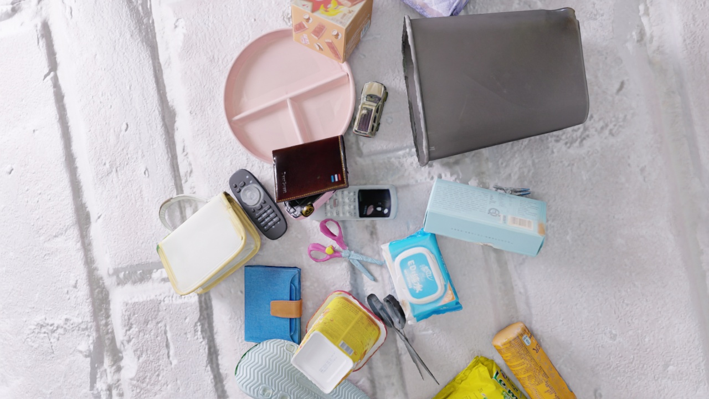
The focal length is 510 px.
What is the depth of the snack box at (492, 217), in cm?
76.5
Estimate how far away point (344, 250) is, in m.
0.830
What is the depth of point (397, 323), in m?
0.798
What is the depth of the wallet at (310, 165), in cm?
80.5
